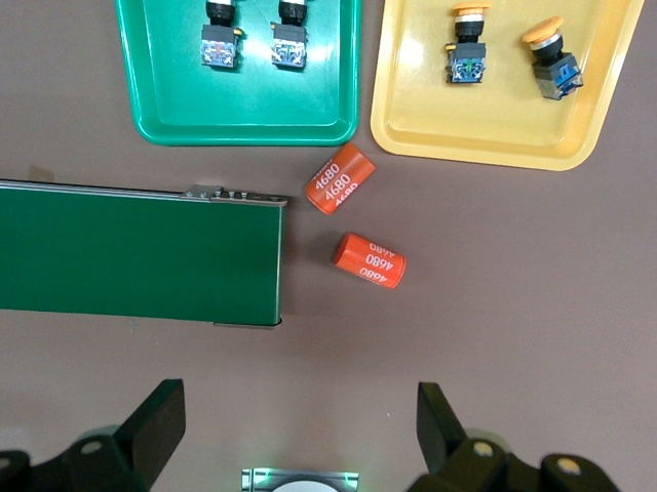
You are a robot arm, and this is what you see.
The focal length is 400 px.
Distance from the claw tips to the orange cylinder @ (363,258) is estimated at 33.6 centimetres.
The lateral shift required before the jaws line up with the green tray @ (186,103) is 15.4 centimetres to the left.
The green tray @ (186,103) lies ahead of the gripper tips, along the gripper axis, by 32.1 centimetres.
